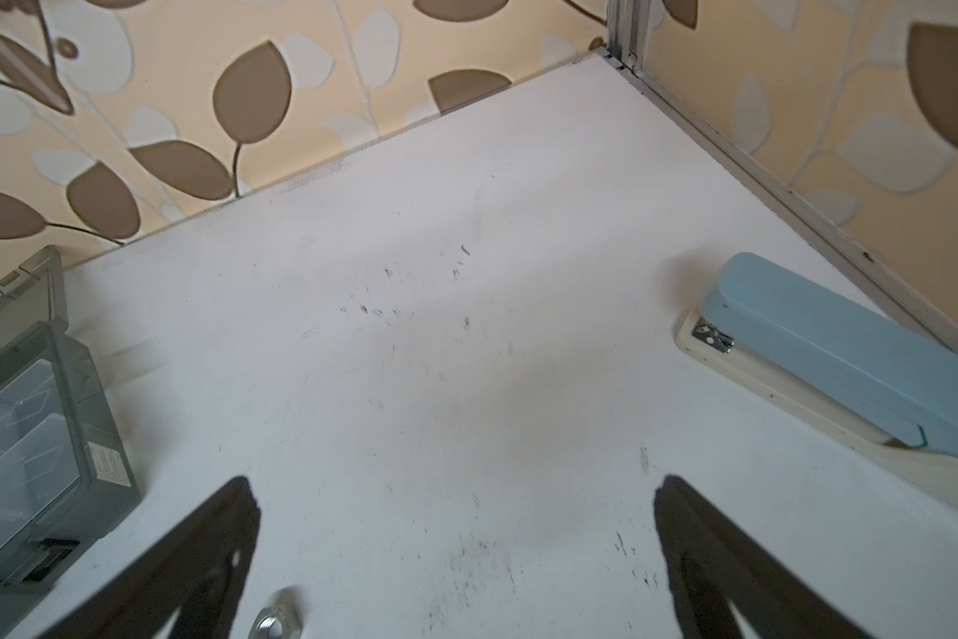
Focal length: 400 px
Query: need to line the fingers up with the blue stapler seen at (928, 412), which way, left or right?
Result: right
Query: Along the gripper's axis, how far is the blue stapler ahead of the jaws in millimeters?
Result: 70
